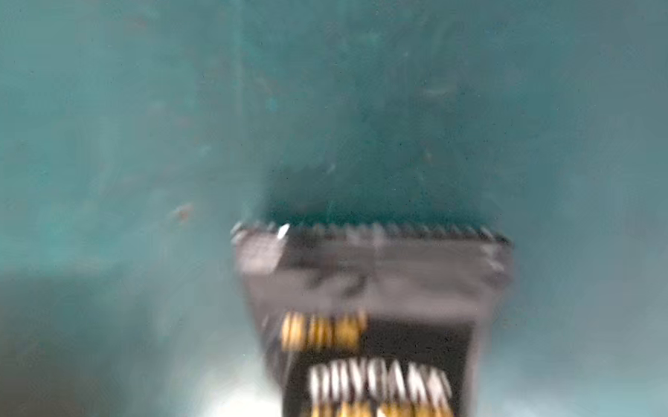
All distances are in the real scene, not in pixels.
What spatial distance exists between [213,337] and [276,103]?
0.051 meters

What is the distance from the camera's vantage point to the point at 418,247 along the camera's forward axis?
0.096 meters

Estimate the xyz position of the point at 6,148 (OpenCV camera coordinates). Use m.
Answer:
(-0.070, -0.011, 0.111)

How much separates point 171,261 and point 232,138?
0.096ft

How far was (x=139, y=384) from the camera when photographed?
11.7 cm

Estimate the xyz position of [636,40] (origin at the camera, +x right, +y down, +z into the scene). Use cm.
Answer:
(5.9, -3.0, 10.1)

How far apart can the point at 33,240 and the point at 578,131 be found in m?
0.119

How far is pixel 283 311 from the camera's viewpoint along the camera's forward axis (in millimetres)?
96

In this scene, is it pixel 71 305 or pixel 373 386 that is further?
pixel 71 305

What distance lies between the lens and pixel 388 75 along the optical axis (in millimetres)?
104

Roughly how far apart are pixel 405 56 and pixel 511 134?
1.03 inches

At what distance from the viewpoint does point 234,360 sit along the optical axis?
11.4cm

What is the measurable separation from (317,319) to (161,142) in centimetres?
4.9

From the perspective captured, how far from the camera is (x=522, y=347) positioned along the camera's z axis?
0.359ft

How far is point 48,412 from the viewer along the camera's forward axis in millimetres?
119

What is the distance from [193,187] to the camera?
110 millimetres

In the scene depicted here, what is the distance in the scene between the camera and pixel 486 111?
0.104 meters

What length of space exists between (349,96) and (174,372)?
0.233 feet

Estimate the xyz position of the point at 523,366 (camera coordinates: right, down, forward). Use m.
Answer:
(0.043, 0.034, 0.110)
